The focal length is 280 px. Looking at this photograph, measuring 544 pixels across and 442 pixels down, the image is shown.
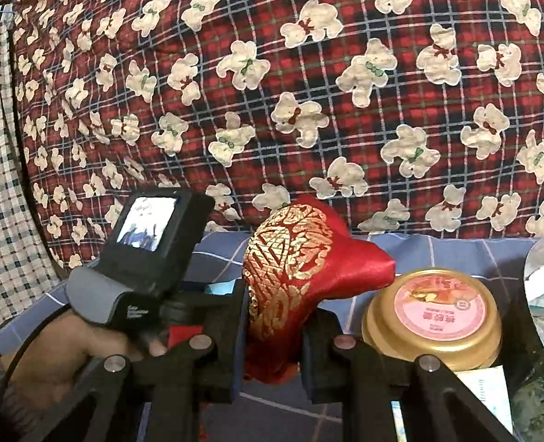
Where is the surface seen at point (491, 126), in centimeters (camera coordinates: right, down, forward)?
(27.8, -11.7, 26.2)

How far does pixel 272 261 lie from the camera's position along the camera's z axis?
0.340 feet

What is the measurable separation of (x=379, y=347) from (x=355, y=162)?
0.787 feet

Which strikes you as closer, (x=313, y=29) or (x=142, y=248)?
(x=142, y=248)

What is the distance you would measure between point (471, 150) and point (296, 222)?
0.312 m

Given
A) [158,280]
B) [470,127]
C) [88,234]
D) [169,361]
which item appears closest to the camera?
[169,361]

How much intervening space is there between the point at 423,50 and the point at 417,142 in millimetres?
117

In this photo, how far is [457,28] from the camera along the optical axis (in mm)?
219

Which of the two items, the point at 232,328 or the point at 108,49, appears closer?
the point at 232,328

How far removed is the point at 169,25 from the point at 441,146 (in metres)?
0.417

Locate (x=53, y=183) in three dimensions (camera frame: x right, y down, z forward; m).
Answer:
(-0.629, -0.104, 0.628)

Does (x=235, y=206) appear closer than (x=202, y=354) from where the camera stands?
No

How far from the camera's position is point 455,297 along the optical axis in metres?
0.180

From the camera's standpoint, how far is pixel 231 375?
0.069 m

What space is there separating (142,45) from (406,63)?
0.392 meters

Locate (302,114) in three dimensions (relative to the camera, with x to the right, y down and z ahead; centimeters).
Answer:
(3.9, -13.3, 33.5)

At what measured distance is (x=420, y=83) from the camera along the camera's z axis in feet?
0.887

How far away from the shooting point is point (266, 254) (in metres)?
0.108

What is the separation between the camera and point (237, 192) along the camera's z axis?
429mm

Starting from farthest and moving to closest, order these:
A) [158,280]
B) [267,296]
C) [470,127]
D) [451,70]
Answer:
[470,127]
[451,70]
[158,280]
[267,296]

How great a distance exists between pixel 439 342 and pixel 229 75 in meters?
0.370

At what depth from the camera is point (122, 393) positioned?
0.055 metres

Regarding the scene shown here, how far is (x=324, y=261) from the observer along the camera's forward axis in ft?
0.302
